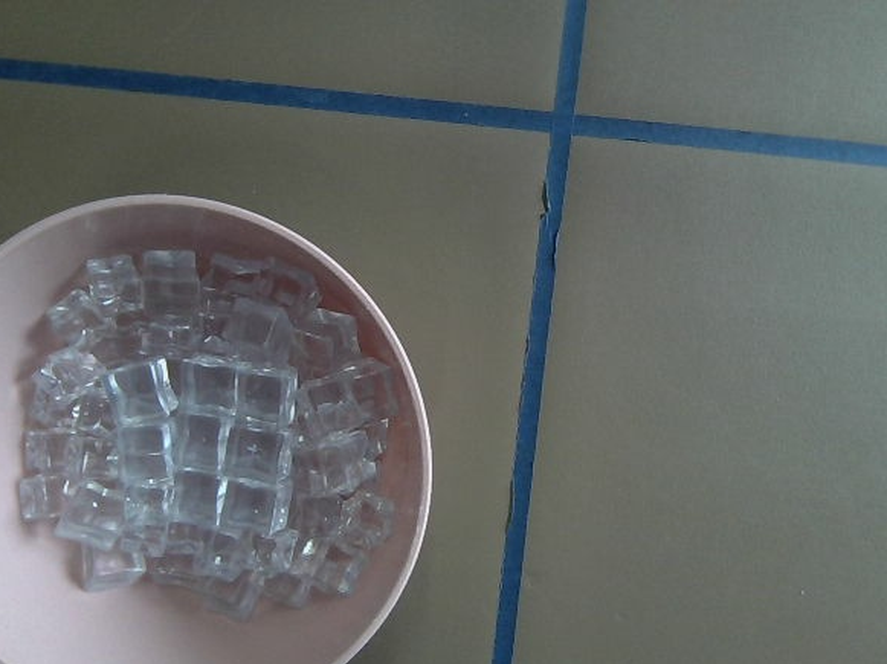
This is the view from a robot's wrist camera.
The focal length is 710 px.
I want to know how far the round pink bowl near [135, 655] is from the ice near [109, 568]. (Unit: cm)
4.0 cm

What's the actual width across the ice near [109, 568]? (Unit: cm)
2.6 cm

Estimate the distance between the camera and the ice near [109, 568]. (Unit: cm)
31.7 cm

